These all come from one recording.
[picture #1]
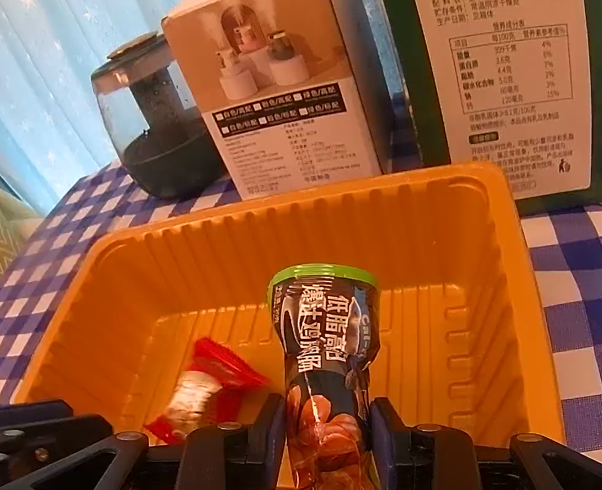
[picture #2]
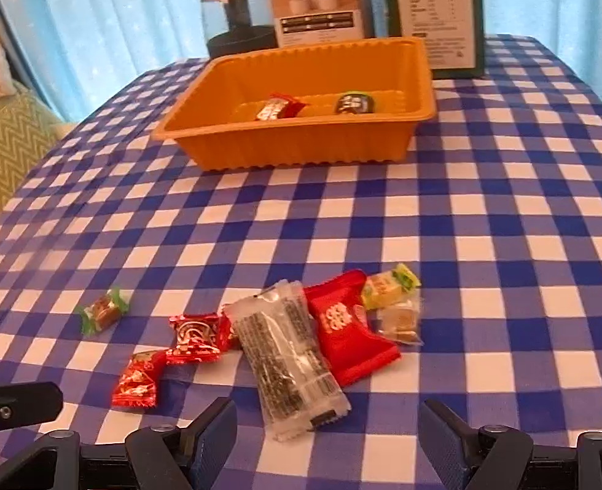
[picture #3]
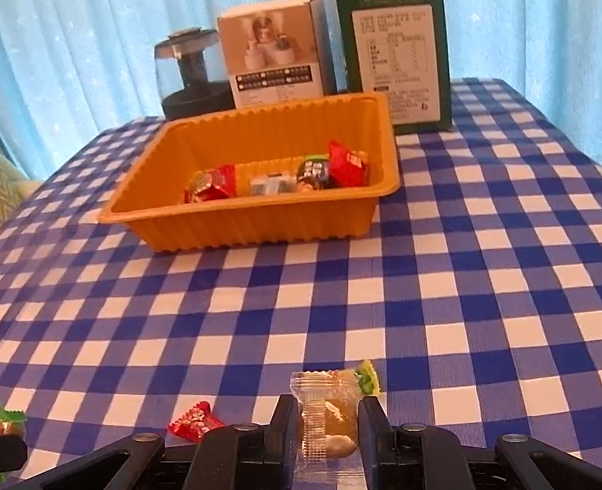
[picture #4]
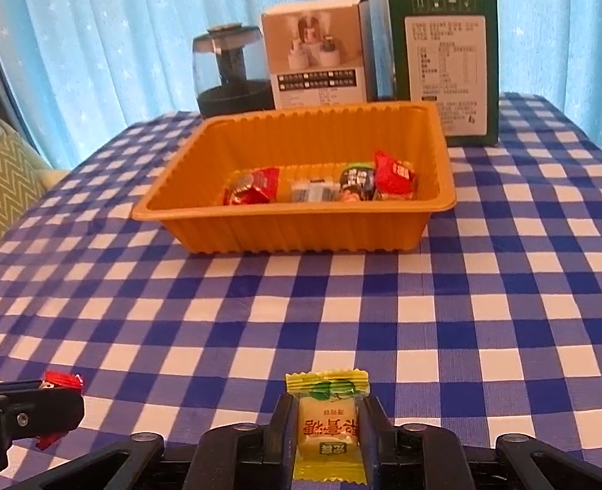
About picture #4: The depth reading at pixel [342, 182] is 47 cm.
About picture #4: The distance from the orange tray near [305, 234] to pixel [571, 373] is 24 cm.
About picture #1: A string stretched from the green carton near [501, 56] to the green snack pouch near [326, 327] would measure 18 cm.
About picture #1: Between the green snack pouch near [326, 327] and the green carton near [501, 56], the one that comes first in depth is the green snack pouch.
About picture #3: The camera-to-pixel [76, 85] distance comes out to 116 cm.
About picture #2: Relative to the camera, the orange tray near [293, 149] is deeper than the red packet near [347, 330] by 18 cm.
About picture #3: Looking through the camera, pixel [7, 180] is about 123 cm away.
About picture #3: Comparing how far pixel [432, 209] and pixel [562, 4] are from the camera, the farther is pixel [562, 4].
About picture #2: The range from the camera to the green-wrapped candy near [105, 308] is 33 cm.
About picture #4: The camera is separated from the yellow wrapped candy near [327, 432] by 13 cm.
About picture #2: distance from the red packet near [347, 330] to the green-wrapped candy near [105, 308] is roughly 19 cm
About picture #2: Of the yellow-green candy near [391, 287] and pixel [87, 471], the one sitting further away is the yellow-green candy near [391, 287].
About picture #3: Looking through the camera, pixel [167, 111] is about 71 cm away.
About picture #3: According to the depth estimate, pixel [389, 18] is 49 cm from the camera.
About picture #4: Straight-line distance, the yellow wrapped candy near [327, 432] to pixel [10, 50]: 161 cm.
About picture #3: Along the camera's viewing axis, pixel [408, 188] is 46 cm out.
